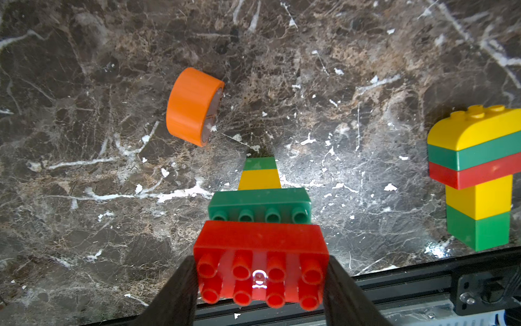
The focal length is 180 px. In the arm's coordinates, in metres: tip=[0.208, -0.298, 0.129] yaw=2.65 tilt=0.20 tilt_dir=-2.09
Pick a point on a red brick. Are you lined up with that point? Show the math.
Red brick: pixel (260, 242)
Going straight down, the gripper lands at: (258, 266)
Error right in the picture: about 0.001 m
Error up in the picture: about 0.017 m
Picture right, in the arm's axes = (cos(yaw), sin(yaw)) = (cos(2.65), sin(2.65)) = (-0.882, 0.472)
Picture up, in the arm's axes = (-sin(yaw), cos(yaw)) = (-0.472, -0.882)
Move = error right * picture right + error up * picture up = 0.001 * (-0.882, 0.472) + 0.017 * (-0.472, -0.882) = (-0.009, -0.015) m
Goal = tip + move = (0.208, -0.298) + (-0.009, -0.015) = (0.199, -0.313) m
Length of the move = sqrt((-0.009)^2 + (-0.015)^2) = 0.017 m
Lined up (within 0.02 m)? 0.017 < 0.02, so yes
